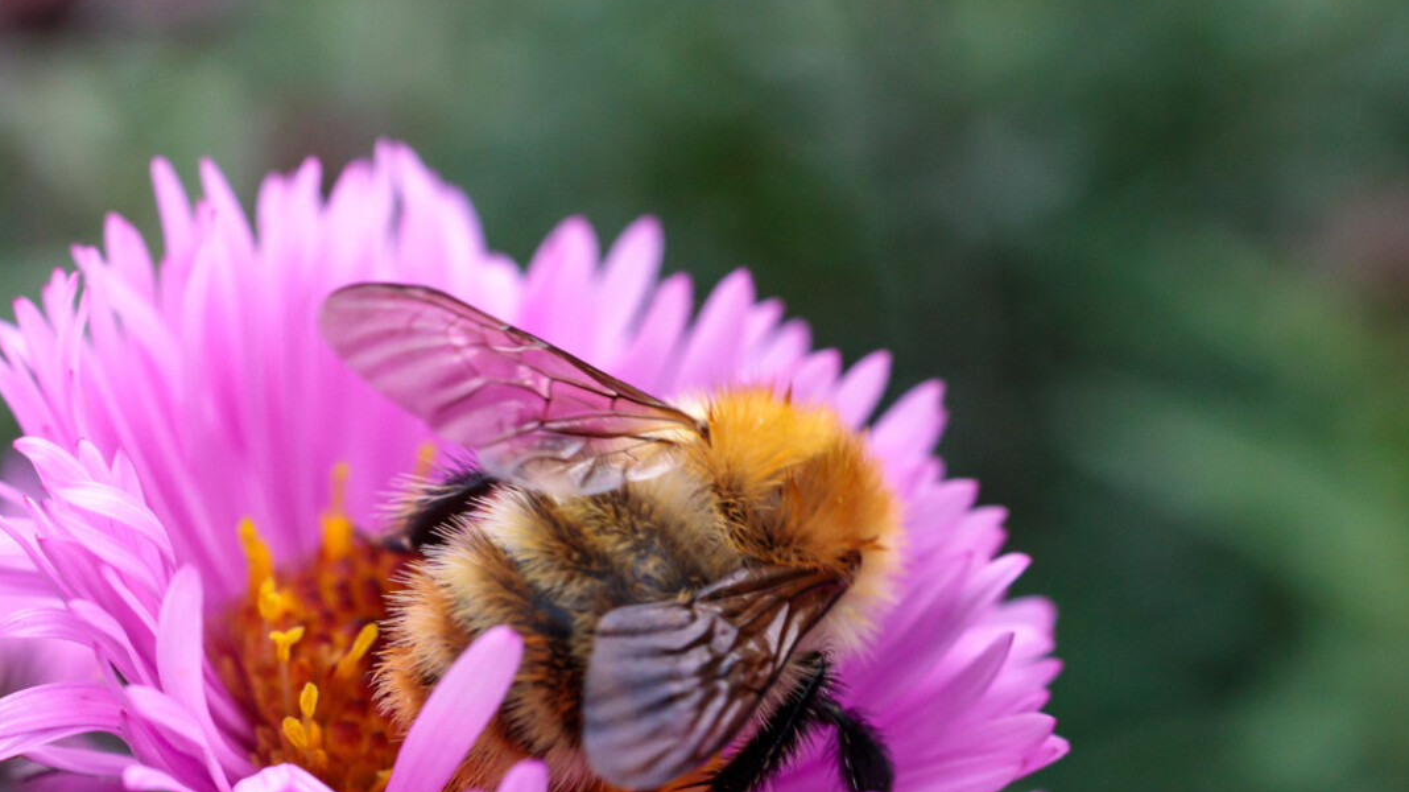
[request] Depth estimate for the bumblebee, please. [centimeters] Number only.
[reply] 8.1
